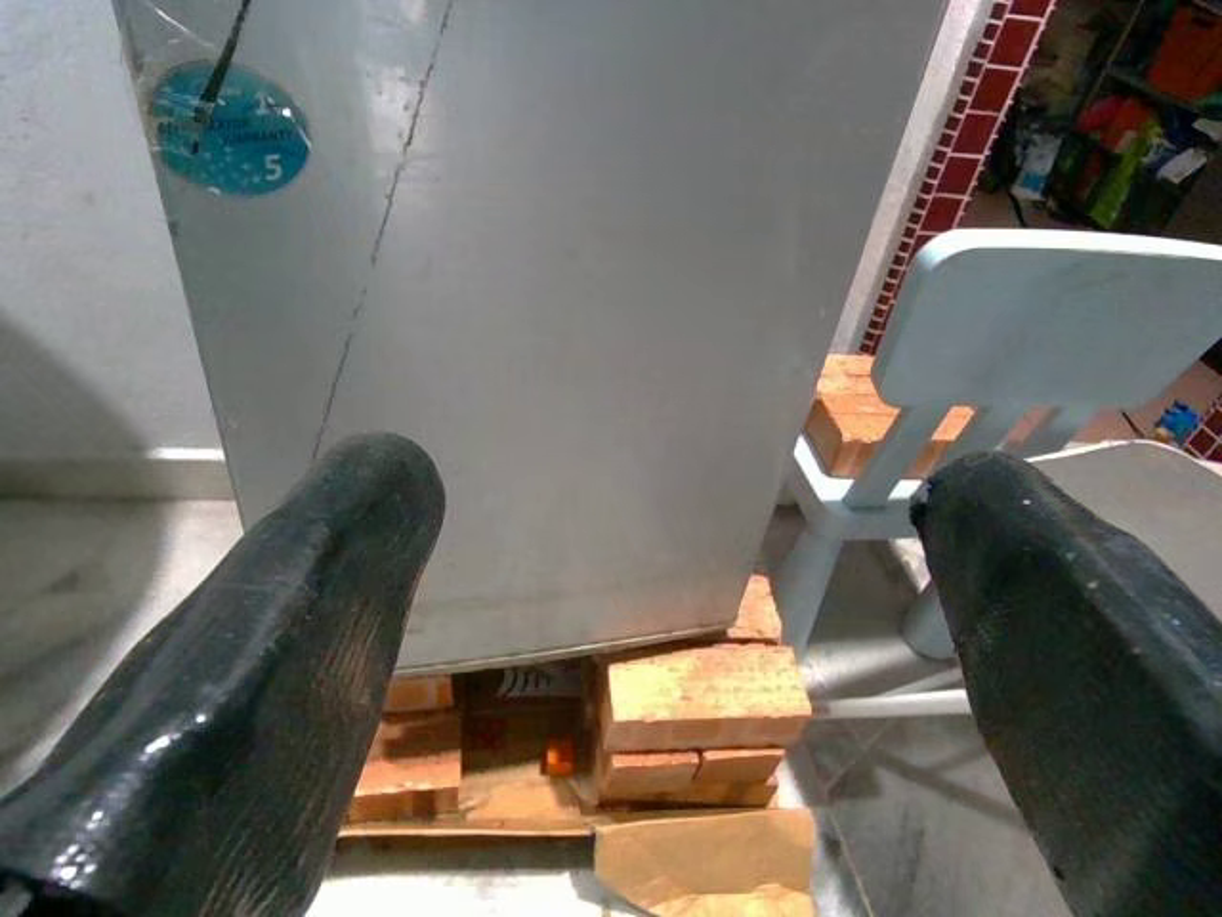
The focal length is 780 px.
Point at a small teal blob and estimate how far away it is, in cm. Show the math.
Location: (243, 144)
Endpoints: (205, 185), (253, 73)
Apparent span = sqrt((253 - 205)^2 + (185 - 73)^2) = 122 px
True span: about 6.5 cm
Distance = focal length * true span / apparent span = 780 * 6.5 / 122 = 41.6 cm
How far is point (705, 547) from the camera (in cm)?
71.0
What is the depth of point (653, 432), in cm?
60.0
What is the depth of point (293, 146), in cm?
41.0
